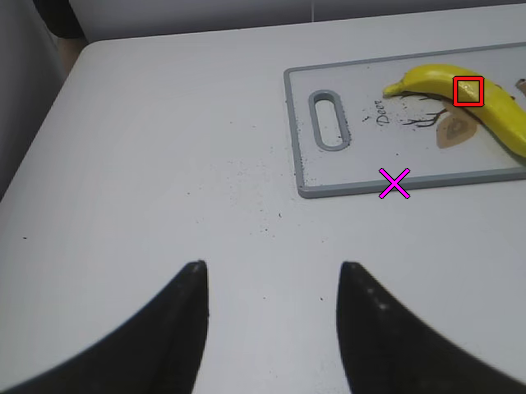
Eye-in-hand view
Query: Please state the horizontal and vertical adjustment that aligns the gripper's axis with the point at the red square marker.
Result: right by 223 mm / up by 11 mm
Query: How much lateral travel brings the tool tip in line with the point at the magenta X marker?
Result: right by 129 mm
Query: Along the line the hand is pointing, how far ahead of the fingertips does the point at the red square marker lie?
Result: approx. 363 mm
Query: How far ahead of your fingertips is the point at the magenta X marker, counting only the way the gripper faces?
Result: approx. 290 mm
